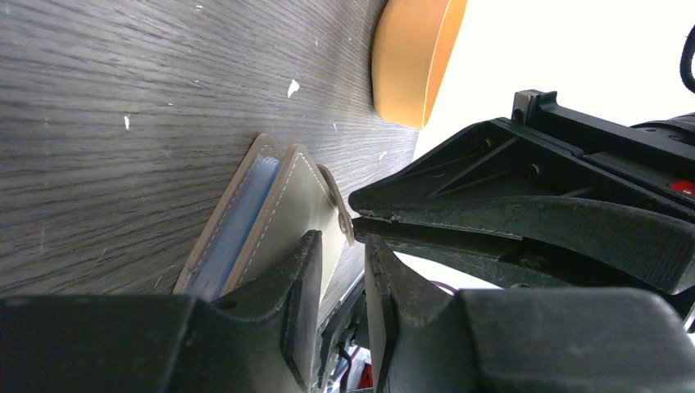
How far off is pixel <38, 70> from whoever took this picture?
6.3 cm

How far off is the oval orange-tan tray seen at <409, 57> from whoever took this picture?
22.7 cm

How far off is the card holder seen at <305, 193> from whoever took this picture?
13.7 cm

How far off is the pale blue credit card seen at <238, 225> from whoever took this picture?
12.3 cm

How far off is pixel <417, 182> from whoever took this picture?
16.3 cm

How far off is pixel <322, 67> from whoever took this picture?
17.7 cm

